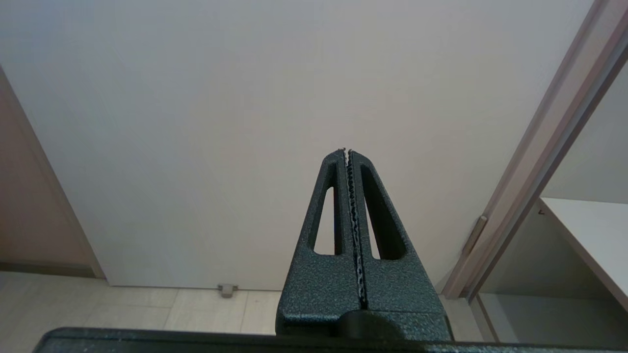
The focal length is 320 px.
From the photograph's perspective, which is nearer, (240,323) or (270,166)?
(270,166)

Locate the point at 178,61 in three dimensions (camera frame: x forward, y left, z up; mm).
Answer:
(497, 216, 192)

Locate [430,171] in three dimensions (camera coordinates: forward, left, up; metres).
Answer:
(0.627, -0.235, 0.017)

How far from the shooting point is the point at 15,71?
509 millimetres

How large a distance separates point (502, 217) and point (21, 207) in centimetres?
113.6

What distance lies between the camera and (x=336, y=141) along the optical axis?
1.921 ft

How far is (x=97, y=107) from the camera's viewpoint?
1.790 feet

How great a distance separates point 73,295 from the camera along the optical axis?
834mm

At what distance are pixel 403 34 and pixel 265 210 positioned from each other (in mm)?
436

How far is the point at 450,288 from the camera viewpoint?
2.793 ft

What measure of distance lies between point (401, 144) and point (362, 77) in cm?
15.5

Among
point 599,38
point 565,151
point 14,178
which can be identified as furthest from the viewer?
point 14,178

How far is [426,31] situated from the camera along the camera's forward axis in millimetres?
469

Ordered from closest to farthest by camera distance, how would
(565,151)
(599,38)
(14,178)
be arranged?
1. (599,38)
2. (565,151)
3. (14,178)

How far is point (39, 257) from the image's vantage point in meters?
0.871

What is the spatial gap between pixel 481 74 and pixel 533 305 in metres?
0.651

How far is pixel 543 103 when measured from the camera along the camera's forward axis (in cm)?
53.4

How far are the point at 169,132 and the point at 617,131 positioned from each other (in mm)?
792

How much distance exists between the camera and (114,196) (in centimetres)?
66.6

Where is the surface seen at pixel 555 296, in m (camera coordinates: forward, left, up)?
(0.813, -0.641, -0.308)

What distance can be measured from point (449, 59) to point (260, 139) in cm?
35.0
